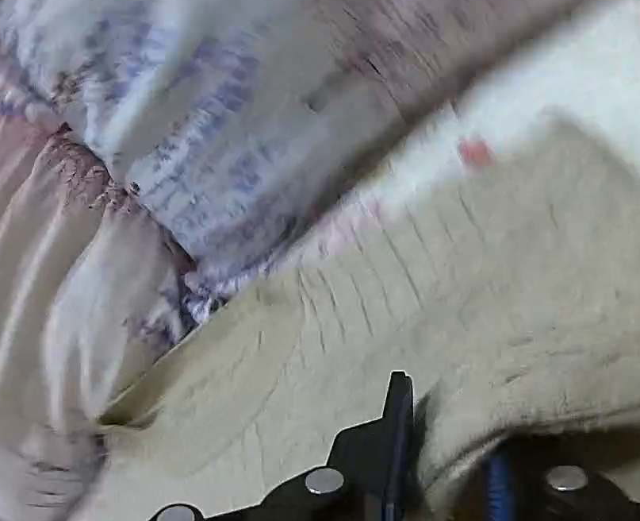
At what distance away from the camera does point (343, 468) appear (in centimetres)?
8.7

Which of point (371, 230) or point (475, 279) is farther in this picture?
point (371, 230)

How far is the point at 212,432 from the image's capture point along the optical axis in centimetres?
26.9

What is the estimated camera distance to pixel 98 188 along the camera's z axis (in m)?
0.312

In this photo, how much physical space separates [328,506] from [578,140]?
0.516ft

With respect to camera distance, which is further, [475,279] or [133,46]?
[133,46]

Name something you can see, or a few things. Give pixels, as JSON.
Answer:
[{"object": "sleeve", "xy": [603, 319]}]

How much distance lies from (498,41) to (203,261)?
221 millimetres

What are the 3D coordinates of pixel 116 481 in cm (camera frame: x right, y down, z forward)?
(-17.5, 17.2, 34.5)

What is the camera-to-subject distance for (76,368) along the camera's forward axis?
0.316 meters

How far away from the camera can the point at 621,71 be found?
17.1 cm

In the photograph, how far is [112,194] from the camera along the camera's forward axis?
0.316 m

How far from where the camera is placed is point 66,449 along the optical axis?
14.09 inches

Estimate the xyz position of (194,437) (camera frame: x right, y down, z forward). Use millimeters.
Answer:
(-81, 105, 281)

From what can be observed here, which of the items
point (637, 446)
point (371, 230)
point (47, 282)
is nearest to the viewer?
point (637, 446)

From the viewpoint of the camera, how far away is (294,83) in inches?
9.29

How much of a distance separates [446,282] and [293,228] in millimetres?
136

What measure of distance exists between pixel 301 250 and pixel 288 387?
0.086 m
